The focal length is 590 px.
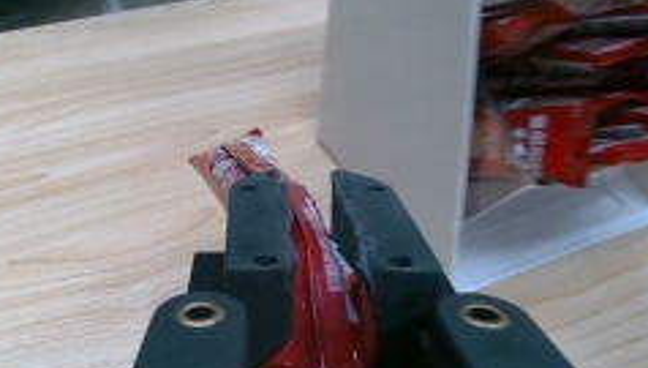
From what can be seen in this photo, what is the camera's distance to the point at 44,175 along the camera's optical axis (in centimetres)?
30.0

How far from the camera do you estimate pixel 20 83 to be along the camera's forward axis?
363 mm

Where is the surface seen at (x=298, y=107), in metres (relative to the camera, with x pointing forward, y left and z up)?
(0.369, 0.017, 0.047)

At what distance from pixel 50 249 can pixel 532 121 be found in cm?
21.1

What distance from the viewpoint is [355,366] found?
3.29 inches

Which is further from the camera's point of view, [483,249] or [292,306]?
[483,249]

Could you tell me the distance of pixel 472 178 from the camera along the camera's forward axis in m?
0.243

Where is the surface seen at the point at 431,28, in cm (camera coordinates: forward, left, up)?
(22.9, -3.9, 5.8)

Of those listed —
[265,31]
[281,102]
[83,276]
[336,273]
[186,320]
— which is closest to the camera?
[186,320]

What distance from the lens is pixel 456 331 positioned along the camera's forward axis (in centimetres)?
7.2

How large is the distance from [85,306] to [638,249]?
0.258 m

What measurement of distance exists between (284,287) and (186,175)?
0.791 ft

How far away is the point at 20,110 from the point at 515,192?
0.928ft

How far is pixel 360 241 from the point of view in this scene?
9.1 centimetres

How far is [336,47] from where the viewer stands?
29.6cm

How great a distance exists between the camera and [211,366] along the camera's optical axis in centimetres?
6.2

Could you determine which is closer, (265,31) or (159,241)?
(159,241)

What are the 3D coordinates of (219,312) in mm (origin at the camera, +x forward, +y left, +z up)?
(72, 13, -16)

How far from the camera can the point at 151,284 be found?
25.4 centimetres

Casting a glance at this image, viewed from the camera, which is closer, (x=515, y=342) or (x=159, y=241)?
(x=515, y=342)

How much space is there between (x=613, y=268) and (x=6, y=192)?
299 mm

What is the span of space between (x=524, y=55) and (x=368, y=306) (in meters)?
0.168

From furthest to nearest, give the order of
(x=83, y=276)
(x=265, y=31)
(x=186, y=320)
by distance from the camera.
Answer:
(x=265, y=31) > (x=83, y=276) > (x=186, y=320)
